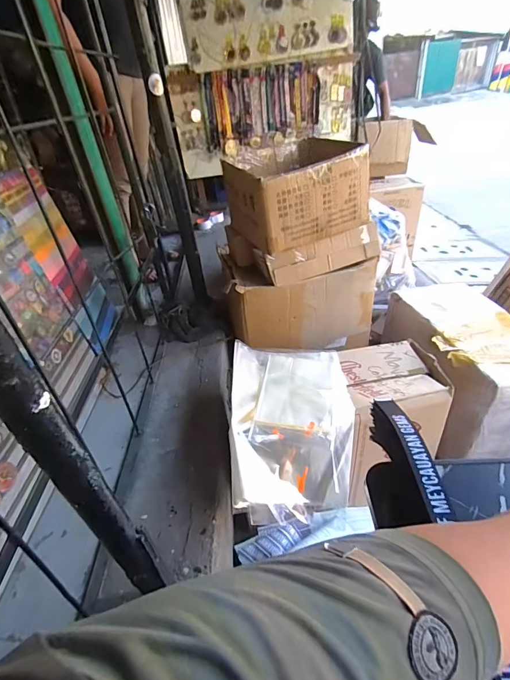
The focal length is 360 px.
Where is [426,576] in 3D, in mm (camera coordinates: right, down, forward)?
(93, 128, 196)

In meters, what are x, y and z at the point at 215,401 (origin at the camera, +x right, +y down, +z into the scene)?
(-0.112, 0.176, 1.032)

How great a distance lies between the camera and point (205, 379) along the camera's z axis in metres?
1.110

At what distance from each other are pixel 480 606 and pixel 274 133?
2.306m

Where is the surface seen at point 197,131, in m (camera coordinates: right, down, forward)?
(-0.326, -1.181, 2.055)

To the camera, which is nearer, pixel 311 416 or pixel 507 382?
pixel 311 416

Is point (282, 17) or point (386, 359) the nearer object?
point (386, 359)

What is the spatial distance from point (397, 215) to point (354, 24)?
114.9 cm

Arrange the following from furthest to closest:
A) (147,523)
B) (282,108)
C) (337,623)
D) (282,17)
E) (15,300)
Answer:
(282,108) > (282,17) > (15,300) > (147,523) > (337,623)

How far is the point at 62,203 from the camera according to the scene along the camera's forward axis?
2.148 meters

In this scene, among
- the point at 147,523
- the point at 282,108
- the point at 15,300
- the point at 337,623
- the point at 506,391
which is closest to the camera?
the point at 337,623

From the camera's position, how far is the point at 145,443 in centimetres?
93.9

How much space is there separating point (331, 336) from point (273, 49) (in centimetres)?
156.8

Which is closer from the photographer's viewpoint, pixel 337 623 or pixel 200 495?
pixel 337 623

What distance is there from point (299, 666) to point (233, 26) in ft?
7.633

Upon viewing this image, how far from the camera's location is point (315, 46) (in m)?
1.824

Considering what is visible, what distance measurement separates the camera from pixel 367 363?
1.038 metres

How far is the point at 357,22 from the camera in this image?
1817 millimetres

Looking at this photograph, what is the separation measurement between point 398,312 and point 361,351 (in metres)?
0.409

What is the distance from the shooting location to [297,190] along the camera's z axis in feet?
3.078

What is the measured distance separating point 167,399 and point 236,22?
1.862 meters

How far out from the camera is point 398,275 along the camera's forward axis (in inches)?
60.68

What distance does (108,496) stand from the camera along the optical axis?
1.418 feet
